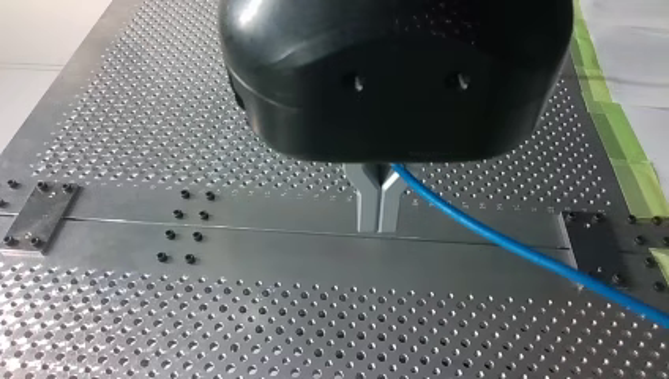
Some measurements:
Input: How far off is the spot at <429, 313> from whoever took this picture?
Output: approximately 48.3 centimetres
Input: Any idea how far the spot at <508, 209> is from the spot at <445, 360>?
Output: approximately 21.0 centimetres
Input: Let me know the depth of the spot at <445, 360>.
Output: approximately 45.3 centimetres
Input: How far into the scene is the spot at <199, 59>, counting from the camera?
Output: approximately 75.7 centimetres
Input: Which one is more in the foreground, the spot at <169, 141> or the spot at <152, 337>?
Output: the spot at <152, 337>
